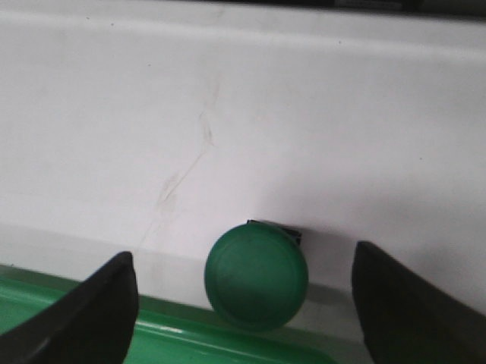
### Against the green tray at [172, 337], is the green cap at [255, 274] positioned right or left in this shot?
Right.

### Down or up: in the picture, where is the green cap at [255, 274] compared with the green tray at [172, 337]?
Up.

